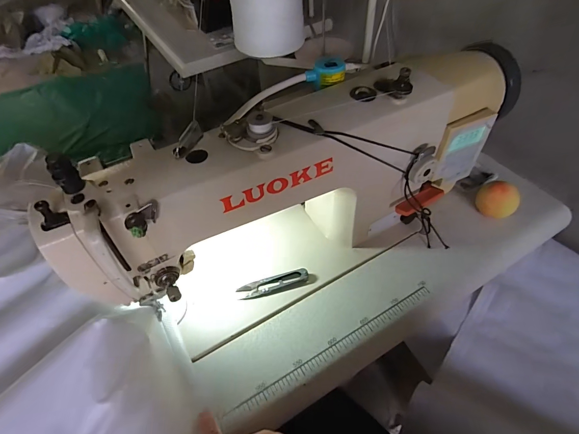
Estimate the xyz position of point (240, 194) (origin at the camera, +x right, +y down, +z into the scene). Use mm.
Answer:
(-48, -22, 328)

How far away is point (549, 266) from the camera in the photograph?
683 mm

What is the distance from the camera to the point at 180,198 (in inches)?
11.94

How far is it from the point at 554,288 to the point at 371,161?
55.0 centimetres

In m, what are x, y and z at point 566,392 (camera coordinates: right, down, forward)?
(0.462, 0.293, 0.560)

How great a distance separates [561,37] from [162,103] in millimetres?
1757

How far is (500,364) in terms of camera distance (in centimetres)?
59.5

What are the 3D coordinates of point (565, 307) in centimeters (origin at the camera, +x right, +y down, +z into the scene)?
(52.3, 17.2, 63.5)

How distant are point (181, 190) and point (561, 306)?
725 millimetres

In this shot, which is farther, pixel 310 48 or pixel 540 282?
pixel 310 48

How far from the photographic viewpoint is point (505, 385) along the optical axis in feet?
1.91

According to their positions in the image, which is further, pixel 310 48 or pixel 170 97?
pixel 170 97

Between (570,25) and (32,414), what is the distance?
3.430 ft

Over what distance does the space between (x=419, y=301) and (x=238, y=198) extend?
28.9cm

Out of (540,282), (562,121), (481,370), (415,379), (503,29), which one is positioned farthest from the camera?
(415,379)

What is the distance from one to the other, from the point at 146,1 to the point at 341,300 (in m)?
1.47

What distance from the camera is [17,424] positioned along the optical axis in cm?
33.2

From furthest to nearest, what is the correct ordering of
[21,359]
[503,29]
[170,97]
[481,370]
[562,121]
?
1. [170,97]
2. [562,121]
3. [503,29]
4. [481,370]
5. [21,359]

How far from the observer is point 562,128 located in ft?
2.72

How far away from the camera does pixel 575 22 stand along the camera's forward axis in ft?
2.14

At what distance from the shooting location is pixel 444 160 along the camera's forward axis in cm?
46.2

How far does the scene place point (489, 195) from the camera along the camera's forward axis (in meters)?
0.51

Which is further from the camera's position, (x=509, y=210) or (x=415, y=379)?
(x=415, y=379)
